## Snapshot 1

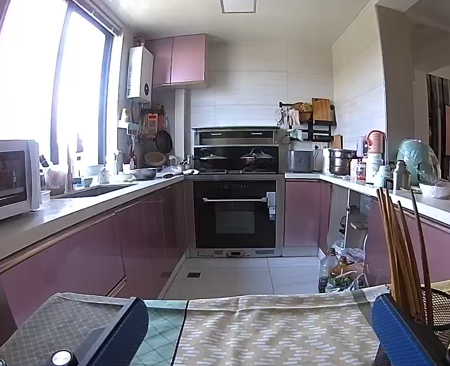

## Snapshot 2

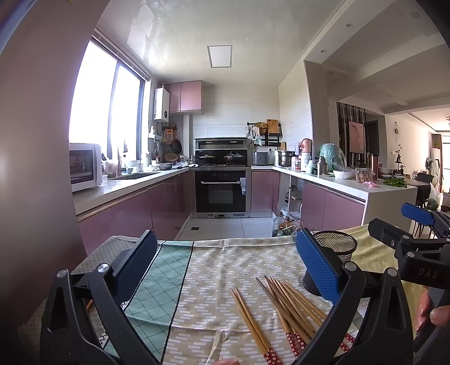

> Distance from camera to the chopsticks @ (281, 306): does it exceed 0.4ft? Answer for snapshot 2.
Yep.
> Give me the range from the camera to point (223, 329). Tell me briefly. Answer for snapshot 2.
Depth: 0.6ft.
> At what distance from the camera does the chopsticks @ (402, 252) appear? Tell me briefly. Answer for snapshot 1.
0.8ft from the camera.
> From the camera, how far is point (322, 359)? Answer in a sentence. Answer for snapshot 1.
The camera is 0.9ft from point (322, 359).
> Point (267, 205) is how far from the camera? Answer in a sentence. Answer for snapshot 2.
That's 8.6ft.
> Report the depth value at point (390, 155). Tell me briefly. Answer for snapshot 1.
Estimated at 5.7ft.
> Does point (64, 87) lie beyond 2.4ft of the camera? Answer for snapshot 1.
Yep.
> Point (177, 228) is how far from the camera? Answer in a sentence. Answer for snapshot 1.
I'd say 7.8ft.
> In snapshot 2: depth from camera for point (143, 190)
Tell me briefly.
About 3.6ft from the camera.
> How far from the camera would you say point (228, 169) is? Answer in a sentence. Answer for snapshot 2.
It's 8.3ft away.
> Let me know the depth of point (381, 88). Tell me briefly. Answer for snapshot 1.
Estimated at 5.7ft.
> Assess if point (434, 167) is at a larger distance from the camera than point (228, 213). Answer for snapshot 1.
Nope.
